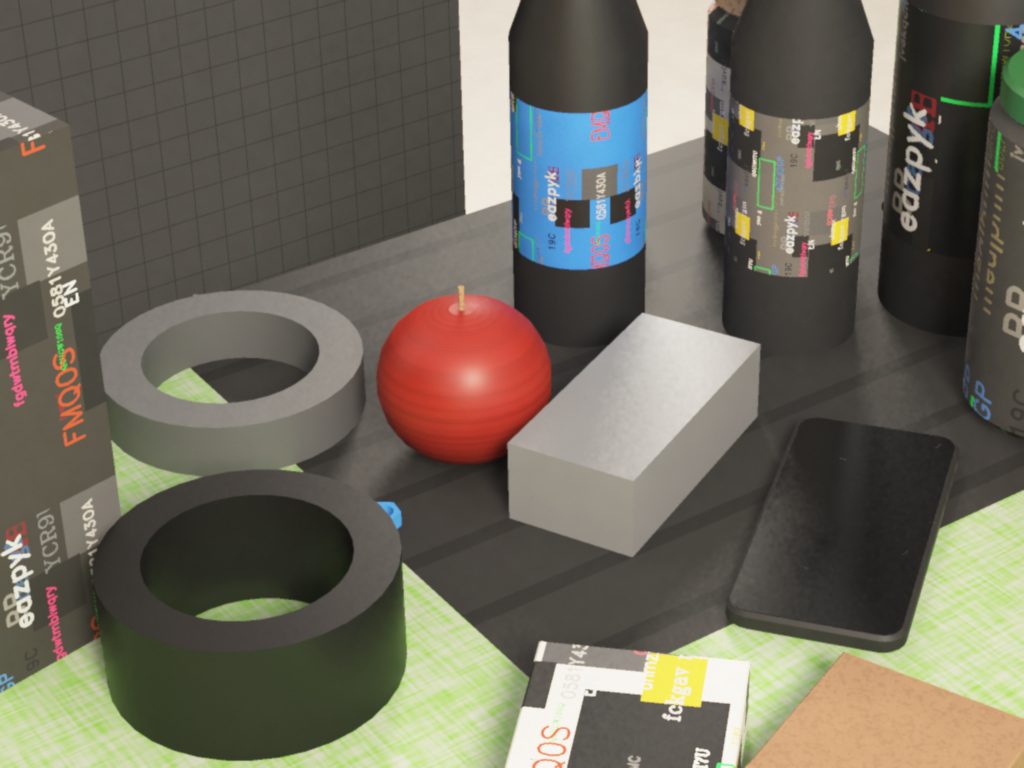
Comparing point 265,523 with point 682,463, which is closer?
point 265,523

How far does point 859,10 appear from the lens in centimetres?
95.2

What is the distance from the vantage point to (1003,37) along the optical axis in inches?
37.43

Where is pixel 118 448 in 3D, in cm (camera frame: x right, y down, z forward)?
(-16.5, 2.7, 96.4)

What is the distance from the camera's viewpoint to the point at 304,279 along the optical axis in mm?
1084

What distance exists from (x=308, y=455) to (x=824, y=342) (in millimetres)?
237

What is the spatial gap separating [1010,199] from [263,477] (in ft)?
1.024

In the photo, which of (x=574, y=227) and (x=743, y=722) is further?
(x=574, y=227)

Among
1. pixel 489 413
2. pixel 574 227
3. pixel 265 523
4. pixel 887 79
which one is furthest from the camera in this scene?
pixel 887 79

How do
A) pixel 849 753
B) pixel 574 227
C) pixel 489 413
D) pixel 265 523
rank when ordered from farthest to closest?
pixel 574 227 → pixel 489 413 → pixel 265 523 → pixel 849 753

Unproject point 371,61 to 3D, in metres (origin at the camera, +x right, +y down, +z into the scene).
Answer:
(-0.091, -0.209, 1.489)

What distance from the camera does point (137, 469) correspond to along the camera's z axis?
951mm

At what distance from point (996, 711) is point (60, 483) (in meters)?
0.335

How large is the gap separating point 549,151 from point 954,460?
0.214 metres

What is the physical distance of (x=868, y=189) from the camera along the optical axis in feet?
3.779

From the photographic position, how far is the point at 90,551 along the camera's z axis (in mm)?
835

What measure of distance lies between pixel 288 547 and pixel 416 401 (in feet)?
0.292

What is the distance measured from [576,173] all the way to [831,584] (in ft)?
0.735

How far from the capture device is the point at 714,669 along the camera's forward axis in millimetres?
789

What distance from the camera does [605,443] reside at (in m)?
0.895

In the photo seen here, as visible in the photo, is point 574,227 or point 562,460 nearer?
point 562,460

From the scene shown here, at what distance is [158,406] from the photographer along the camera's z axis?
0.946m

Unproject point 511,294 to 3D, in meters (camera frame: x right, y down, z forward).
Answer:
(0.000, -0.042, 1.068)
